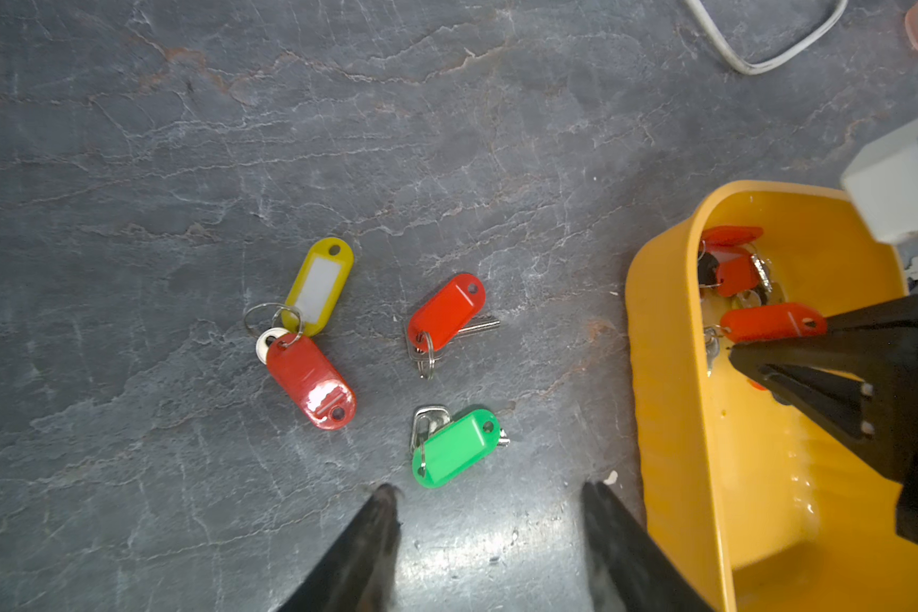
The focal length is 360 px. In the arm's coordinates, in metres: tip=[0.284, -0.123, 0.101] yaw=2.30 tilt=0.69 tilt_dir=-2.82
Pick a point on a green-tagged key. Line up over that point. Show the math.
Green-tagged key: pixel (449, 444)
Going straight down, the gripper lands at: (433, 429)
Offset right in the image ~ 0.008 m
Offset up in the image ~ -0.007 m
Image right, in the arm's axes = (cos(yaw), sin(yaw)) = (cos(2.30), sin(2.30)) = (-0.666, 0.746)
Image up, in the arm's axes = (-sin(yaw), cos(yaw)) = (-0.746, -0.666)
Move = offset right * image right + offset up * image up = 0.008 * (-0.666, 0.746) + (-0.007) * (-0.746, -0.666) = (0.000, 0.011) m
Target = tip + move = (0.284, -0.123) + (0.000, 0.011) = (0.284, -0.112) m
Length of the move = sqrt(0.000**2 + 0.011**2) = 0.011 m
Lined up before moving (within 0.02 m)? 0.011 < 0.02, so yes
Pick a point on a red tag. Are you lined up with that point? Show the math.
Red tag: pixel (304, 371)
Going straight down, the gripper lands at: (433, 429)
Offset right in the image ~ -0.062 m
Offset up in the image ~ 0.028 m
Image right, in the arm's axes = (cos(yaw), sin(yaw)) = (cos(2.30), sin(2.30)) = (-0.666, 0.746)
Image up, in the arm's axes = (-sin(yaw), cos(yaw)) = (-0.746, -0.666)
Move = offset right * image right + offset up * image up = -0.062 * (-0.666, 0.746) + 0.028 * (-0.746, -0.666) = (0.020, -0.065) m
Target = tip + move = (0.284, -0.123) + (0.020, -0.065) = (0.304, -0.188) m
Length of the move = sqrt(0.020**2 + (-0.065)**2) = 0.068 m
Lined up (within 0.02 m)? 0.068 >= 0.02, so no
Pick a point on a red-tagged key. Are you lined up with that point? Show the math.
Red-tagged key: pixel (452, 307)
Going straight down, the gripper lands at: (433, 429)
Offset right in the image ~ 0.009 m
Offset up in the image ~ 0.059 m
Image right, in the arm's axes = (cos(yaw), sin(yaw)) = (cos(2.30), sin(2.30)) = (-0.666, 0.746)
Image up, in the arm's axes = (-sin(yaw), cos(yaw)) = (-0.746, -0.666)
Move = offset right * image right + offset up * image up = 0.009 * (-0.666, 0.746) + 0.059 * (-0.746, -0.666) = (-0.050, -0.033) m
Target = tip + move = (0.284, -0.123) + (-0.050, -0.033) = (0.234, -0.156) m
Length of the move = sqrt((-0.050)**2 + (-0.033)**2) = 0.060 m
Lined up (within 0.02 m)? 0.060 >= 0.02, so no
